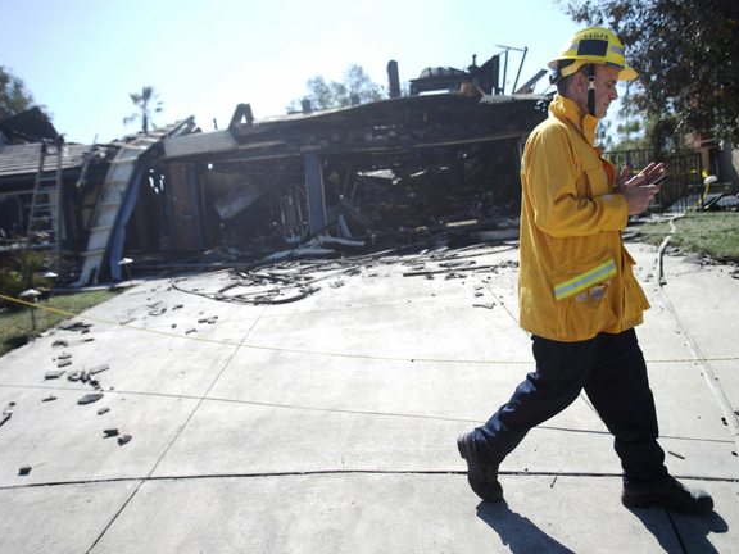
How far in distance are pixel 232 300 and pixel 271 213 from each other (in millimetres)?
11329

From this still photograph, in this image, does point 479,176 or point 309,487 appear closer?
point 309,487

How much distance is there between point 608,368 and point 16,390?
4.76m

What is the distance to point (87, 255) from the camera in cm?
1172

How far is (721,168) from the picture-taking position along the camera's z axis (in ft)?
72.0

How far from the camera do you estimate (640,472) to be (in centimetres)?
218

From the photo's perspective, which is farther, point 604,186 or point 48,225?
point 48,225

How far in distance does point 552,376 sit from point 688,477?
3.27 ft

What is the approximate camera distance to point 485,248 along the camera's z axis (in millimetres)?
10955

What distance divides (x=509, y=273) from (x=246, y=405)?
4905mm

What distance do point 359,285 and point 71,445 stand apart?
5019 mm

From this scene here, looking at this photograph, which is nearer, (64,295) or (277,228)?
(64,295)

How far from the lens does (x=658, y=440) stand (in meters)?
2.78

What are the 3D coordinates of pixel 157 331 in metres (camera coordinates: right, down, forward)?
(-2.53, 0.65, 5.87)

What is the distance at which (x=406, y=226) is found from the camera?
15753mm

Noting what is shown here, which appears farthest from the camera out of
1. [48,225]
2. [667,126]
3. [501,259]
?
[48,225]

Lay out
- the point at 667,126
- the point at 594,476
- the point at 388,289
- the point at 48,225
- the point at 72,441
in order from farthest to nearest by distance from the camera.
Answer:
the point at 48,225, the point at 667,126, the point at 388,289, the point at 72,441, the point at 594,476

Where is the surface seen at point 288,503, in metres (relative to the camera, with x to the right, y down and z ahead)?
(-0.40, 1.11, 2.46)

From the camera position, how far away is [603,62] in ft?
6.92

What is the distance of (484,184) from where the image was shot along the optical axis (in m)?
18.0

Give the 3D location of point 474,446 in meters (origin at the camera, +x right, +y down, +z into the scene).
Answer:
(0.47, 0.76, 2.30)

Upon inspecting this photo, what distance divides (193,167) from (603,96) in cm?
1554

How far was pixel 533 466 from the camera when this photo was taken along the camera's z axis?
262 centimetres
